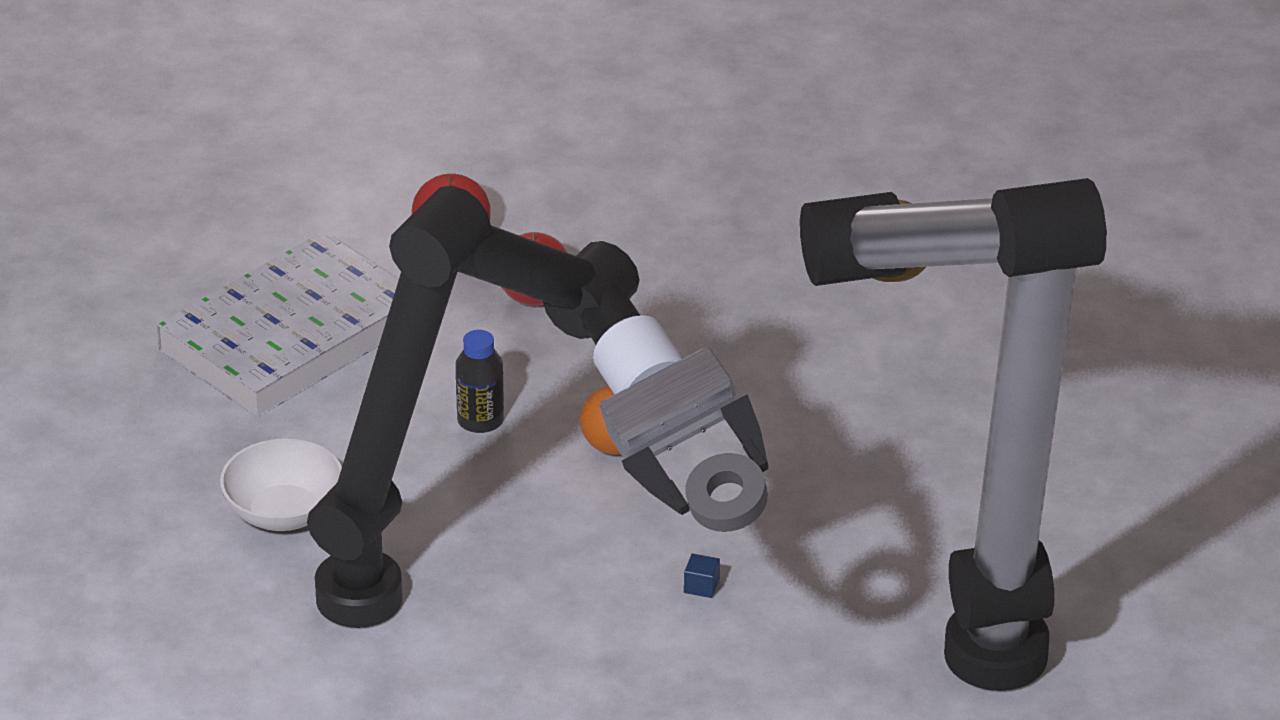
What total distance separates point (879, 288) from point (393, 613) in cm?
69.6

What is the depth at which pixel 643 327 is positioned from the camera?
12.251 ft

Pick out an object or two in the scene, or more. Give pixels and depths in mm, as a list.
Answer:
- bowl (278, 482): 4115 mm
- cube (701, 575): 3979 mm

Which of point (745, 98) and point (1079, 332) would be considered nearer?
point (1079, 332)

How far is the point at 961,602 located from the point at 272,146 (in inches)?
42.44

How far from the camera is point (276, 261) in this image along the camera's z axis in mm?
4346

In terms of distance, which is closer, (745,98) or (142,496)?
(142,496)

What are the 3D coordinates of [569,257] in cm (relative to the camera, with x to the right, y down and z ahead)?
(-6.3, -9.1, 376.0)

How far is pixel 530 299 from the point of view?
14.146 feet

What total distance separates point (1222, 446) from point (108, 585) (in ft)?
3.597

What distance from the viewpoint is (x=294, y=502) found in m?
4.095

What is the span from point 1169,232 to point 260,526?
1.044 m

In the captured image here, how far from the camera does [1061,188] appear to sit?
3536mm

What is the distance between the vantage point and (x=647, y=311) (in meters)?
4.336

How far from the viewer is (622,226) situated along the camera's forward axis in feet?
14.597

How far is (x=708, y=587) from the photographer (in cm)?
398.6

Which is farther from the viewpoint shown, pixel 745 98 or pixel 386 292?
pixel 745 98

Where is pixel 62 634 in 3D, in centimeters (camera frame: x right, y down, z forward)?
(-53.9, 25.6, 395.3)
